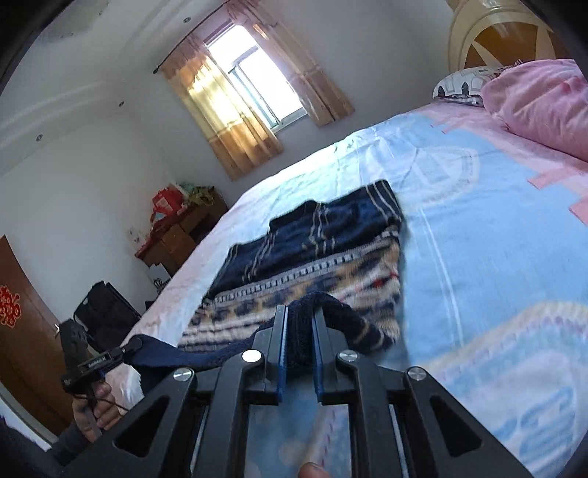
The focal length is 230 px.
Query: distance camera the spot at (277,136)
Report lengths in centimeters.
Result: 215.4
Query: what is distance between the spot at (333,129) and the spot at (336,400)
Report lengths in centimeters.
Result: 232.0
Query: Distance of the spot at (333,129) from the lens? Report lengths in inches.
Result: 78.0
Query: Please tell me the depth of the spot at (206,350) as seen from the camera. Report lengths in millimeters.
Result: 353
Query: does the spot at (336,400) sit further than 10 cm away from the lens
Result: No.
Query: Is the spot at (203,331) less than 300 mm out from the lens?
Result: No.
